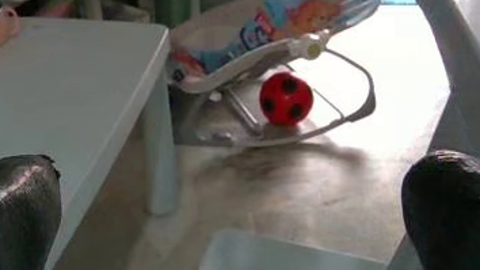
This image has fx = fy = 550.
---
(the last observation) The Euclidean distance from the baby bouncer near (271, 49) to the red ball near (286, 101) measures 0.16 meters.
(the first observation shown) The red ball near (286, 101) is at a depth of 1.43 meters.
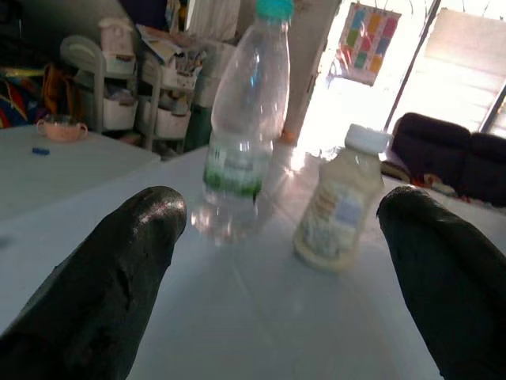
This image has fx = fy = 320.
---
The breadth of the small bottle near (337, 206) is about 0.05 meters.
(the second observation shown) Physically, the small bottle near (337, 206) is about 0.12 meters in length.
